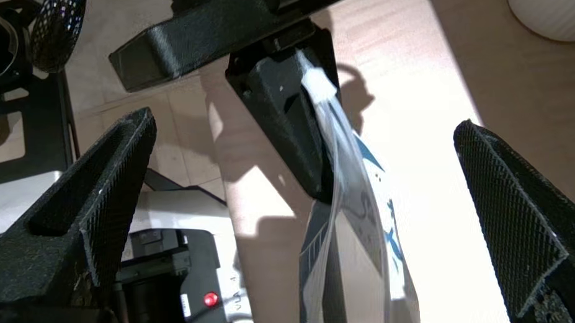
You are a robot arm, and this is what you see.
Query: is the spot at pixel (213, 255) more distant from the lens than the spot at pixel (458, 272)
Result: Yes.
Query: Checking: how far is the spot at pixel (525, 106) from my camera right now? Give it in millimetres. Number only.
Result: 320
Query: camera to the spot at pixel (397, 128) distance pls
Give it in millimetres. Number only.
Result: 320
Query: Is it the spot at pixel (303, 146) or the spot at pixel (209, 292) that's closer to the camera?
Result: spot at pixel (303, 146)
Query: Give an estimate of the distance between the spot at pixel (303, 146) and the spot at pixel (209, 292). Give it in millimetres. Number only.
Result: 725
